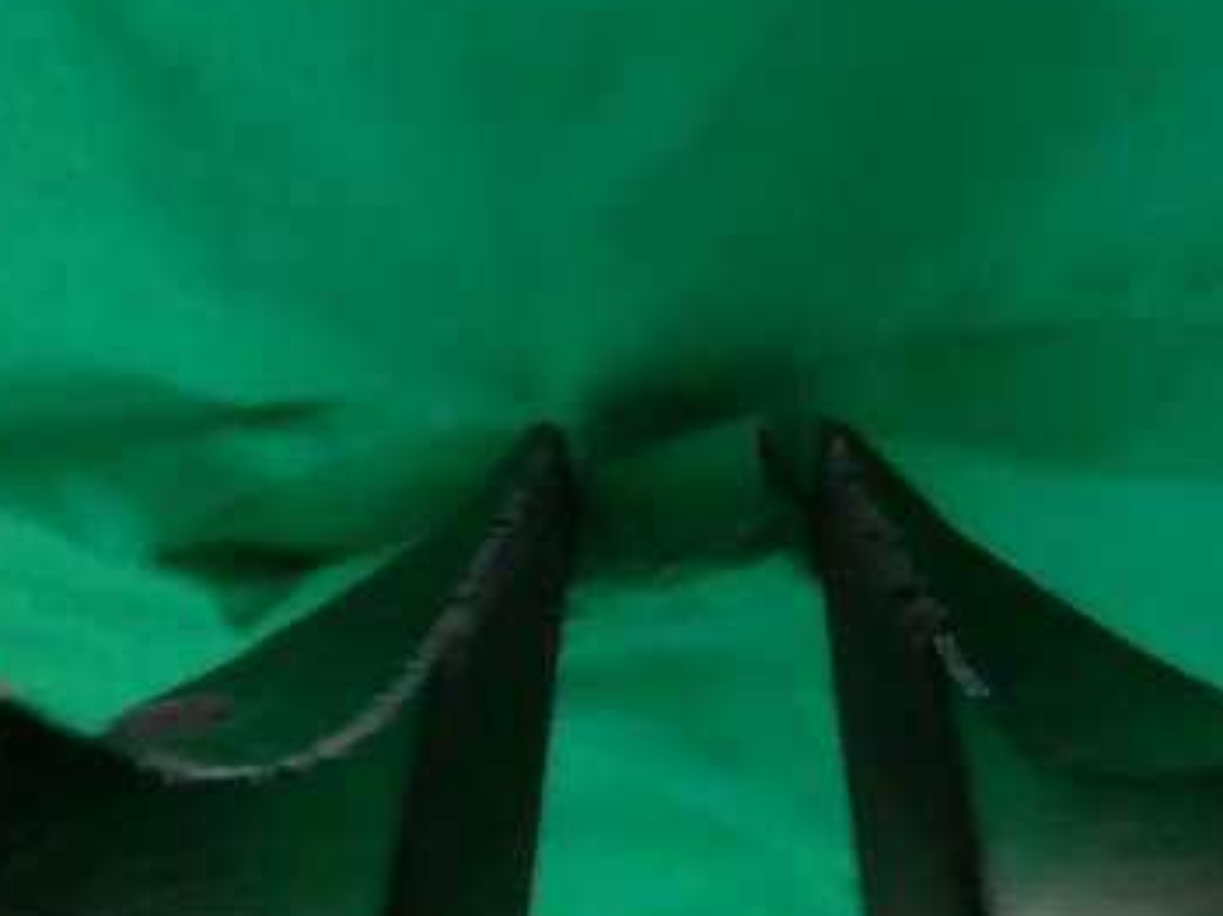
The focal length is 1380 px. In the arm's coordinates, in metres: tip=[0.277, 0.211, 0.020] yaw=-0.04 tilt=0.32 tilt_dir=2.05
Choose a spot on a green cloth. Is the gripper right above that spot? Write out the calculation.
Green cloth: at (1221, 110)
Going straight down, the gripper lands at: (696, 421)
Offset right in the picture ≈ 0.046 m
Offset up in the picture ≈ 0.042 m
Picture right, in the arm's axes = (cos(yaw), sin(yaw)) = (cos(-0.04), sin(-0.04)) = (0.999, -0.040)
Picture up, in the arm's axes = (-sin(yaw), cos(yaw)) = (0.040, 0.999)
Move = offset right * picture right + offset up * picture up = 0.046 * (0.999, -0.040) + 0.042 * (0.040, 0.999) = (0.048, 0.040) m
Goal = tip + move = (0.277, 0.211) + (0.048, 0.040) = (0.325, 0.251) m
Distance to move = sqrt(0.048^2 + 0.040^2) = 0.062 m
Lined up (within 0.02 m)? 0.062 >= 0.02, so no
